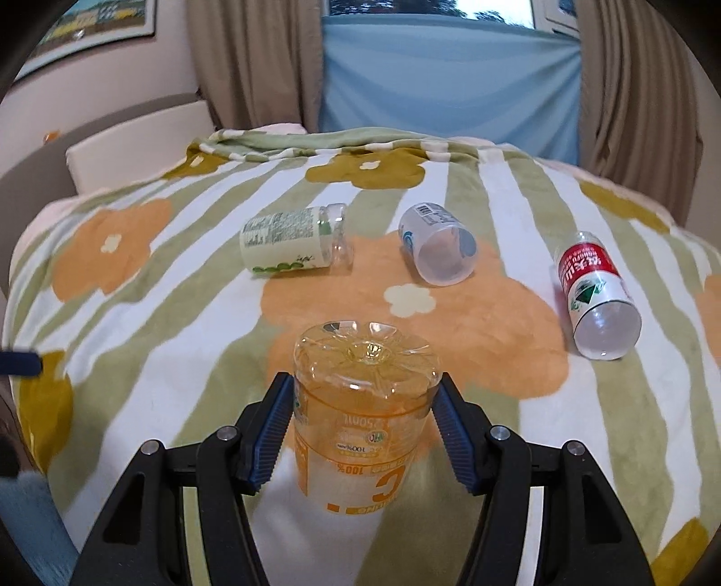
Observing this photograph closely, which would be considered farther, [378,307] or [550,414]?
[378,307]

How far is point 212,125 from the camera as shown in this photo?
85.6 centimetres

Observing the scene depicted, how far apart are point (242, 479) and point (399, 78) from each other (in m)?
1.189

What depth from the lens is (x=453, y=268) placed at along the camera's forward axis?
244 mm

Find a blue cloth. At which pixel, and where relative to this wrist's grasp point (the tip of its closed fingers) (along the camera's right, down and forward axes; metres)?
[451, 81], offset (0.340, -0.891, 0.613)

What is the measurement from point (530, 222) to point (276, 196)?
411 mm

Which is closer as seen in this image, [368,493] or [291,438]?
[368,493]

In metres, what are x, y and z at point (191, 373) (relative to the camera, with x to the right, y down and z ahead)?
(-0.128, 0.049, 0.179)

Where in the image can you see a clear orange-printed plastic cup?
(361, 415)

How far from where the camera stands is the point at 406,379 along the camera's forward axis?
9.4 centimetres

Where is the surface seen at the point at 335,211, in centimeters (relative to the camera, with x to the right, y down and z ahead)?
(-2.4, -9.5, 25.9)

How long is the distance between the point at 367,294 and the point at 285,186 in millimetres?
346

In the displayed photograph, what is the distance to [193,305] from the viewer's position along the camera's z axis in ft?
0.811

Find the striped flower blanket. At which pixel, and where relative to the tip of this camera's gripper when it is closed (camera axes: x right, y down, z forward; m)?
(180, 316), offset (-0.180, -0.029, 0.105)

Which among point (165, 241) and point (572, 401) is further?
point (165, 241)

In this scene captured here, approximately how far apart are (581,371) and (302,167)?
2.007ft

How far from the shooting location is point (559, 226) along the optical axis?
309mm

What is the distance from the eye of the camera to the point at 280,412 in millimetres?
95

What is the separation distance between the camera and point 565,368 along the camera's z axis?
0.522 feet

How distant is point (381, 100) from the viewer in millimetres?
865
